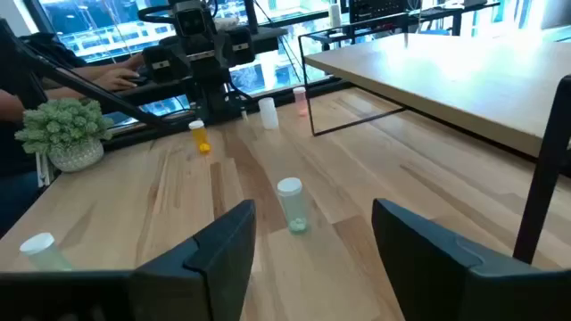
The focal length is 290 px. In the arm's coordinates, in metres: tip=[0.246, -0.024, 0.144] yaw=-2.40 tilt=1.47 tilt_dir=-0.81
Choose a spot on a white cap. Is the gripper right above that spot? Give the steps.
White cap: pixel (38, 242)
Spot straight below the gripper: below the picture
Gap right in the picture: about -0.293 m
Gap up in the picture: about 0.134 m
Picture right, in the arm's axes = (cos(yaw), sin(yaw)) = (cos(-2.40), sin(-2.40)) = (-0.737, -0.675)
Picture up, in the arm's axes = (-sin(yaw), cos(yaw)) = (0.675, -0.737)
Move = gap right * picture right + gap up * picture up = -0.293 * (-0.737, -0.675) + 0.134 * (0.675, -0.737) = (0.306, 0.099) m
Target = tip + move = (0.246, -0.024) + (0.306, 0.099) = (0.552, 0.075) m
Length of the move = sqrt(0.306^2 + 0.099^2) = 0.322 m
Lined up (within 0.02 m)? 0.322 >= 0.02, so no
